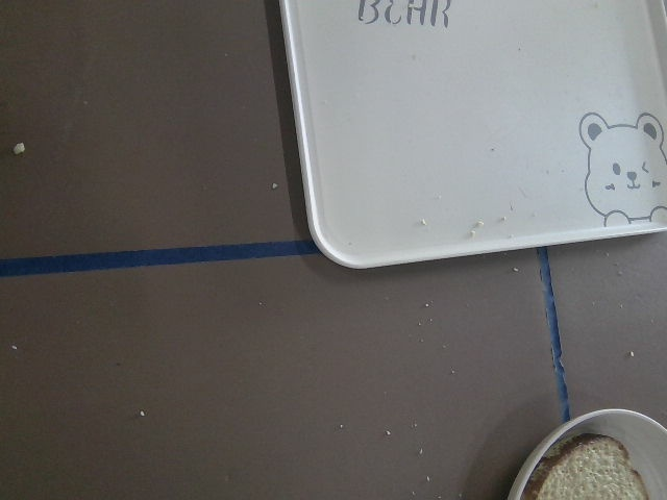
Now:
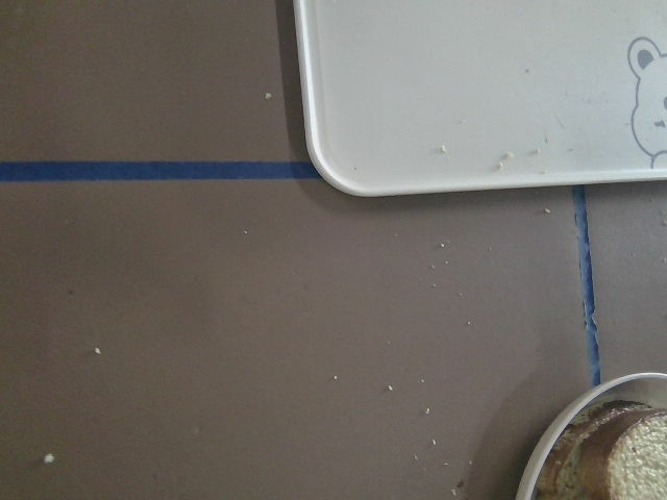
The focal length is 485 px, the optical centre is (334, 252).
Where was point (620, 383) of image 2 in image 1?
[587, 419]
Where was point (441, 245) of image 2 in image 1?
[426, 305]
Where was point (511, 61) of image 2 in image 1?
[478, 143]
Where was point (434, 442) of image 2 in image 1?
[428, 478]
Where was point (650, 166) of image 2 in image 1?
[603, 224]
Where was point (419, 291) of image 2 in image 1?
[409, 345]
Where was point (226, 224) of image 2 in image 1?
[243, 297]
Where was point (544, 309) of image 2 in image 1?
[517, 356]
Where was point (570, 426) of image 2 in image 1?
[544, 459]
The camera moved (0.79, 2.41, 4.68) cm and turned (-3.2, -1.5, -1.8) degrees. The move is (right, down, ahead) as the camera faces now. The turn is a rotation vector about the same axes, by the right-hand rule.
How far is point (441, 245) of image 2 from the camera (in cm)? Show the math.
In image 1: (426, 305)
Lens distortion: small
Corrected for the turn = (426, 305) rotated by (3.2, 1.5, 1.8) degrees = (437, 281)
Parallax in y = 281 − 245 = 36 px
Pixels from centre = 281 − 252 = 29 px
Depth = (focal length × move down − pixels from centre × move ahead) / parallax = (485 × 2.41 − 29 × 4.68) / 36 = (1168.85 − 135.72) / 36 = 1033.13 / 36 = 28.7 cm
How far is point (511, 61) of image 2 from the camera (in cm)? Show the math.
In image 1: (478, 143)
Lens distortion: small
Corrected for the turn = (478, 143) rotated by (3.2, 1.5, 1.8) degrees = (498, 118)
Parallax in y = 118 − 61 = 57 px
Pixels from centre = 118 − 252 = -134 px
Depth = (focal length × move down − pixels from centre × move ahead) / parallax = (485 × 2.41 − (-134) × 4.68) / 57 = (1168.85 − (-627.12)) / 57 = 1795.97 / 57 = 31.5 cm
